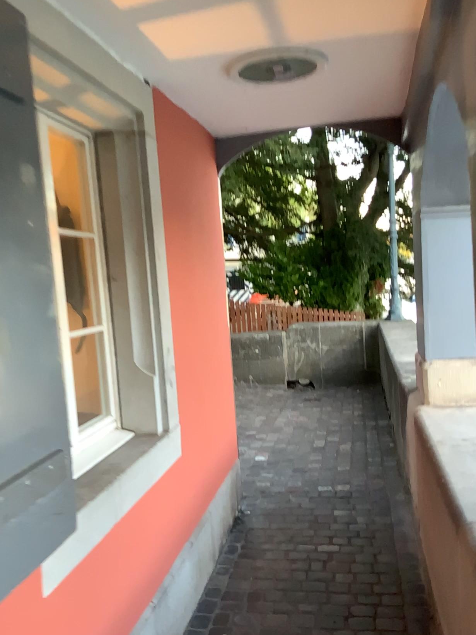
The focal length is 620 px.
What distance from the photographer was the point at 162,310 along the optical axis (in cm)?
243

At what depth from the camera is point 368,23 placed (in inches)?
80.3

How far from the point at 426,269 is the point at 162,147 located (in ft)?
4.80

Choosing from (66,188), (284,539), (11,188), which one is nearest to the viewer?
(11,188)

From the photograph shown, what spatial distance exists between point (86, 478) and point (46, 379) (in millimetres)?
497

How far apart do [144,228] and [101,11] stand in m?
0.81

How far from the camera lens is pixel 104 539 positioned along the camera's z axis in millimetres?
1830

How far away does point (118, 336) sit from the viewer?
239 centimetres

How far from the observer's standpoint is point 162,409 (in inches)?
94.7

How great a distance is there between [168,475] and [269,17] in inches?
67.4

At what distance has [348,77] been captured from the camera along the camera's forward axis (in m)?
2.71

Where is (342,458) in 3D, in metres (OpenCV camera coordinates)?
(0.75, 1.01, 4.42)

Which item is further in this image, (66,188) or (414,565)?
(414,565)

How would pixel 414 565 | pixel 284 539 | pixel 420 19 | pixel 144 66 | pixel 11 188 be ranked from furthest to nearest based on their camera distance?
1. pixel 284 539
2. pixel 414 565
3. pixel 144 66
4. pixel 420 19
5. pixel 11 188

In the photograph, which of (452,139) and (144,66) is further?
(452,139)

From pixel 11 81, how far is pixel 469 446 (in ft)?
5.41

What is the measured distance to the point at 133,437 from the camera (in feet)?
7.43

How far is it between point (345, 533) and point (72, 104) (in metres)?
2.38

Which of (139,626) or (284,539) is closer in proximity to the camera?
(139,626)

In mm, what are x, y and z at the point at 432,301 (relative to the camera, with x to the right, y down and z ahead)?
(985, -80, 3148)

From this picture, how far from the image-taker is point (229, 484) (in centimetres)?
366

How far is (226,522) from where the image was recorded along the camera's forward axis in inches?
131

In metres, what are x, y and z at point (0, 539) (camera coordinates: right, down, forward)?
(-0.46, 0.43, 1.19)
